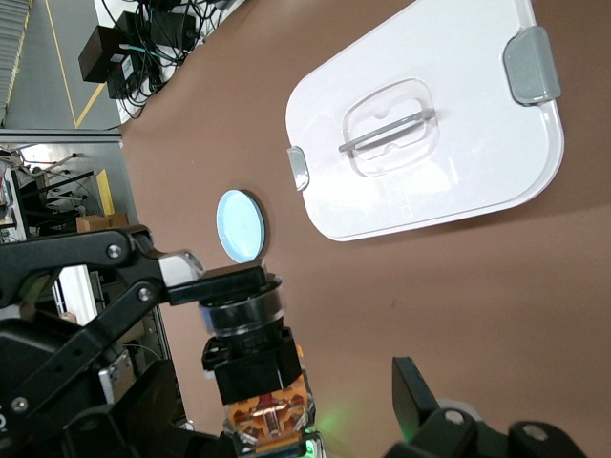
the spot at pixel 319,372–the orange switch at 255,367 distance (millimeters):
752
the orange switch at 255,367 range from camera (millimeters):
126
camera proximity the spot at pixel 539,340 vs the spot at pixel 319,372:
spot at pixel 539,340
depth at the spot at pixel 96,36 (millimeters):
1098
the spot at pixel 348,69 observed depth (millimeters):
462
